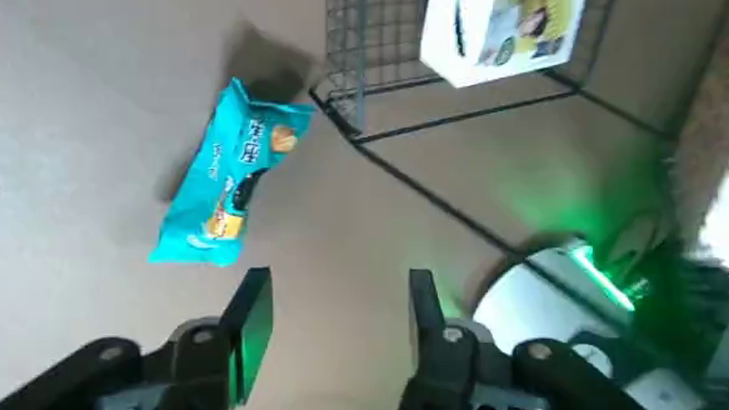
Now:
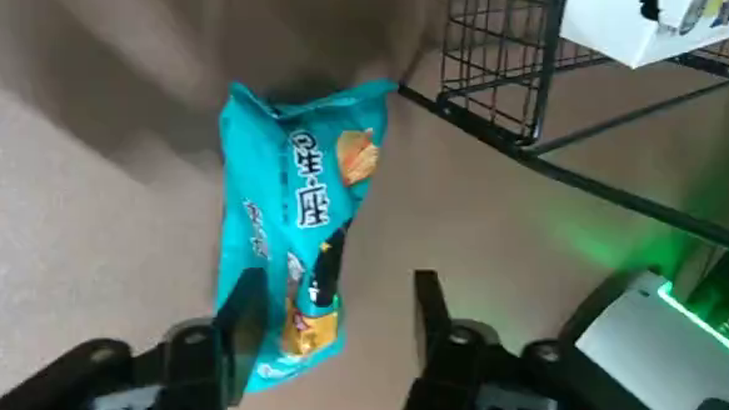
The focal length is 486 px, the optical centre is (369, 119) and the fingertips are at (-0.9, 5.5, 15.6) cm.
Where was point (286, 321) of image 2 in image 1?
[213, 215]
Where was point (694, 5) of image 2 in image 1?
[491, 49]
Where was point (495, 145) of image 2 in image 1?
[345, 135]
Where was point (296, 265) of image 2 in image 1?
[229, 183]
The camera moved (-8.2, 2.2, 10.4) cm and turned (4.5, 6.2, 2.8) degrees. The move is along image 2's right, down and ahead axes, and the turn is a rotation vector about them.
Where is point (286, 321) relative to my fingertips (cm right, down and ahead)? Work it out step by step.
In image 1: (213, 215)
Lens distortion: small
With the camera's turn undone = (213, 215) rotated by (-4.5, -6.2, -2.8) degrees = (155, 270)
Shift in x = 155 − 286 = -131 px
Pixels from centre = 155 − 369 = -214 px
Depth = (focal length × move right − pixels from centre × move ahead) / shift = (486 × (-8.2) − (-214) × 10.4) / (-131) = (-3985.2 − (-2225.6)) / (-131) = -1759.6 / (-131) = 13.4 cm
Right of the camera = (x − centre x) × depth / focal length = (286 − 369) × 13.4 / 486 = -2.3 cm
Down from the camera = (y − centre y) × depth / focal length = (321 − 119) × 13.4 / 486 = 5.6 cm
Offset = (right, down, depth) − fingertips = (-2.3, 5.6, 13.4) − (-0.9, 5.5, 15.6) = (-1.4, 0.1, -2.2) cm
Between the fingers? yes
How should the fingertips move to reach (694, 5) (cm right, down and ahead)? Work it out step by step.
In image 1: (491, 49)
Lens distortion: small
With the camera's turn undone = (491, 49) rotated by (-4.5, -6.2, -2.8) degrees = (433, 84)
Shift in x = 433 − 694 = -261 px
Pixels from centre = 433 − 369 = 64 px
Depth = (focal length × move right − pixels from centre × move ahead) / shift = (486 × (-8.2) − 64 × 10.4) / (-261) = (-3985.2 − 665.6) / (-261) = -4650.8 / (-261) = 17.8 cm
Right of the camera ≈ 12.0 cm
Down from the camera ≈ -4.3 cm
Offset = (right, down, depth) − fingertips = (12.0, -4.3, 17.8) − (-0.9, 5.5, 15.6) = (12.9, -9.8, 2.2) cm
Between the fingers? no
